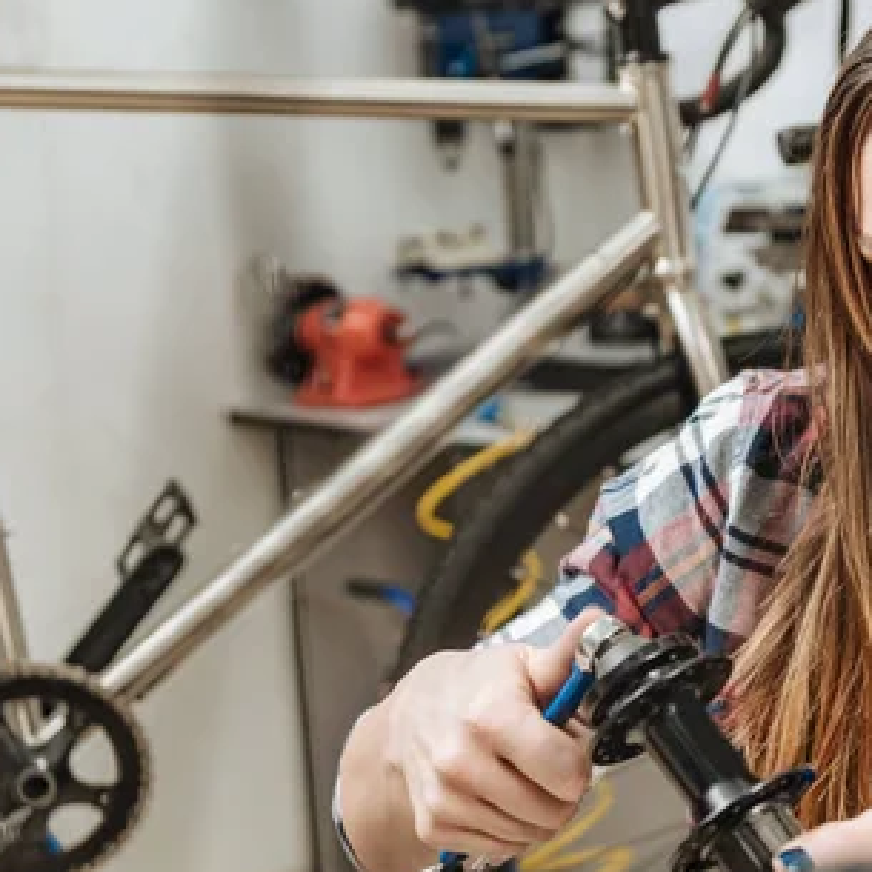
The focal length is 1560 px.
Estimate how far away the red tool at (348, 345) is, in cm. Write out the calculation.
Edges: (297, 388), (415, 387)
Real size parallel to the image plane ≈ 13.2 cm
Size in pixels = √((415 − 297)² + (388 − 387)²) = 118 px
Depth = focal length × real size / size in pixels = 1560 × 13.2 / 118 = 174.5 cm
